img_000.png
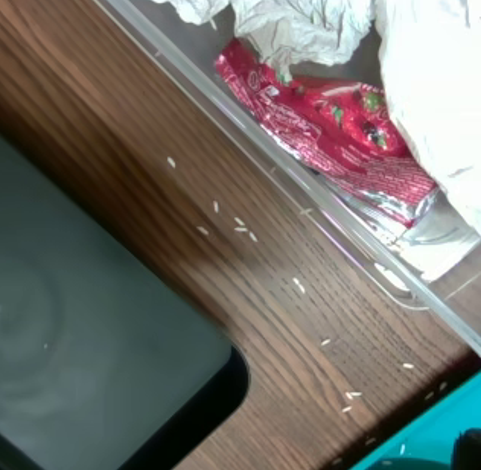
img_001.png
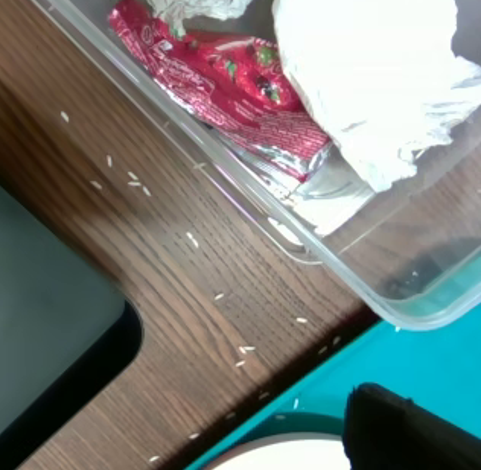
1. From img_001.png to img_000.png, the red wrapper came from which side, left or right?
left
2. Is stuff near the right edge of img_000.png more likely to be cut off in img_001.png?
no
